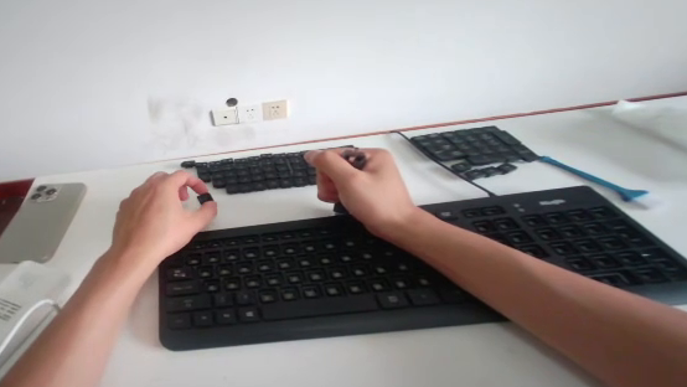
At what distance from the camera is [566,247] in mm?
420

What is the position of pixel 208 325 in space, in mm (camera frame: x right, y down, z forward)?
(-109, 148, 306)

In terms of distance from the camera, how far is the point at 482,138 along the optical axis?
1.844 feet

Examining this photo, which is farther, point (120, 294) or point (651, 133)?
point (651, 133)

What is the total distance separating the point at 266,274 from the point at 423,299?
0.418ft

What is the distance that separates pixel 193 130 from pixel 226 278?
3.743 feet

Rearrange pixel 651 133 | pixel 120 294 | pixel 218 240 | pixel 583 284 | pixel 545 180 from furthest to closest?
1. pixel 651 133
2. pixel 545 180
3. pixel 218 240
4. pixel 583 284
5. pixel 120 294

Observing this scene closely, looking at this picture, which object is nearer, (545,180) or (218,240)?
(218,240)

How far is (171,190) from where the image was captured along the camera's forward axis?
1.111 feet

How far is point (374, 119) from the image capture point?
149.0 centimetres

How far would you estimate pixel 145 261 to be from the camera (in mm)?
292

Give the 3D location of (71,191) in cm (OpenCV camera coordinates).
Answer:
(-35.1, -0.4, 42.8)

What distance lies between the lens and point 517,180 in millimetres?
496

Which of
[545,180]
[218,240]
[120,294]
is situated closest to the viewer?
[120,294]

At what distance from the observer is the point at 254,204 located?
431 mm

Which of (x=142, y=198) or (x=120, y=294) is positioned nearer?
(x=120, y=294)

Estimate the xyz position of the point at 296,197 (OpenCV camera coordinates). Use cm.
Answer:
(-5.3, 0.6, 45.1)

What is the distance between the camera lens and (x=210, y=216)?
1.245ft

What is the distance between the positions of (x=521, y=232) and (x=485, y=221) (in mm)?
29

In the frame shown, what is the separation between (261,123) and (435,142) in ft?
3.05

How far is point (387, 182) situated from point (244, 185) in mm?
180

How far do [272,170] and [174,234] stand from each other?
0.20m

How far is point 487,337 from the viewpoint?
1.145 ft
